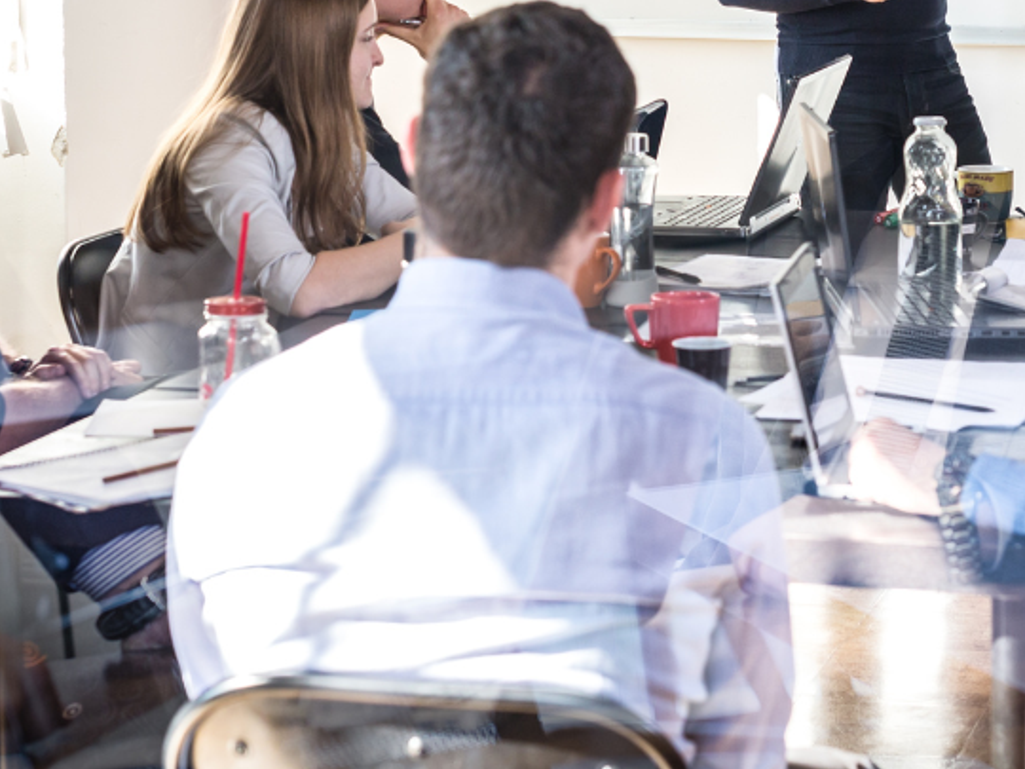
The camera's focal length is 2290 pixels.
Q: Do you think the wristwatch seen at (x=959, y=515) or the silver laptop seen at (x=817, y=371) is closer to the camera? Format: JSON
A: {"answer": "wristwatch"}
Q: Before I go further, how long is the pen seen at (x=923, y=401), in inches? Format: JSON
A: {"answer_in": 5.4}
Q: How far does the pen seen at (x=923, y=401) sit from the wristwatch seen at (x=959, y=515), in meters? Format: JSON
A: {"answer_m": 0.253}
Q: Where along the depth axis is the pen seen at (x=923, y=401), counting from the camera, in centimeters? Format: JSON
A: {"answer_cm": 227.5}
